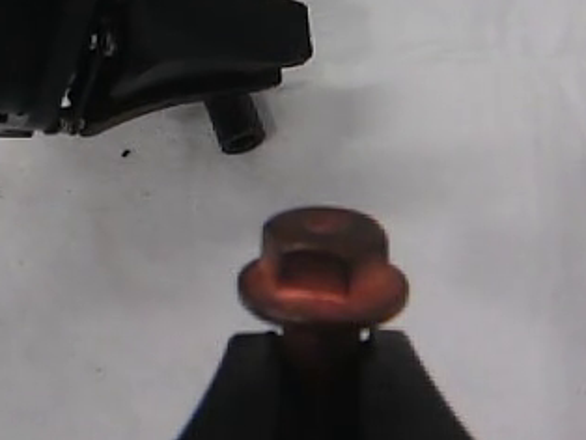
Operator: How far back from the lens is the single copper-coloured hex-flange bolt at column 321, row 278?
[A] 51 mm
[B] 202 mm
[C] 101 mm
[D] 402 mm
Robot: C
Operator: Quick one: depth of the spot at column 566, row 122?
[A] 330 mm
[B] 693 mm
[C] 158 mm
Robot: A
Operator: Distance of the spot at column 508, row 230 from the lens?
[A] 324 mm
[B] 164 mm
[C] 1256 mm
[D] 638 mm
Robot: A
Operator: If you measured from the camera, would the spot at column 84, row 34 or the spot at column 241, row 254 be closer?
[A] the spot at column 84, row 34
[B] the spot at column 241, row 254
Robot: A
